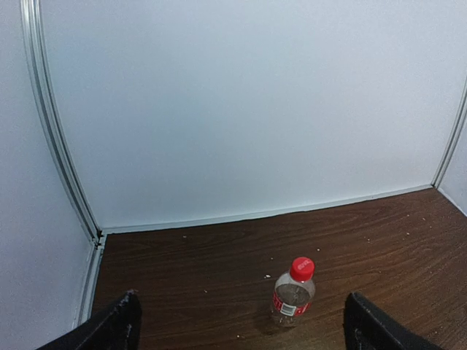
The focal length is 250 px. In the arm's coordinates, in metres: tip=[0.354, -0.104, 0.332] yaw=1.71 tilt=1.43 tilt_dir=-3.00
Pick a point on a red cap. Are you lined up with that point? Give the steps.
Red cap: pixel (302, 270)
Going straight down, the gripper lands: below the picture
Error right in the picture ≈ 0.078 m
Error up in the picture ≈ 0.141 m
Picture right, in the arm's axes = (cos(yaw), sin(yaw)) = (cos(1.71), sin(1.71)) = (-0.139, 0.990)
Picture up, in the arm's axes = (-sin(yaw), cos(yaw)) = (-0.990, -0.139)
Move = error right × picture right + error up × picture up = 0.078 × (-0.139, 0.990) + 0.141 × (-0.990, -0.139) = (-0.150, 0.058) m
Target = tip + move = (0.354, -0.104) + (-0.150, 0.058) = (0.204, -0.046) m
Length of the move = √((-0.150)² + 0.058²) = 0.161 m
Lined up (within 0.02 m)? 0.161 ≥ 0.02, so no
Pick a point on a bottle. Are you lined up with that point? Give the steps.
Bottle: pixel (294, 288)
Going straight down, the gripper lands: below the picture
Error right in the picture ≈ 0.074 m
Error up in the picture ≈ 0.136 m
Picture right, in the arm's axes = (cos(yaw), sin(yaw)) = (cos(1.71), sin(1.71)) = (-0.139, 0.990)
Picture up, in the arm's axes = (-sin(yaw), cos(yaw)) = (-0.990, -0.139)
Move = error right × picture right + error up × picture up = 0.074 × (-0.139, 0.990) + 0.136 × (-0.990, -0.139) = (-0.145, 0.054) m
Target = tip + move = (0.354, -0.104) + (-0.145, 0.054) = (0.209, -0.050) m
Length of the move = √((-0.145)² + 0.054²) = 0.155 m
Lined up (within 0.02 m)? 0.155 ≥ 0.02, so no
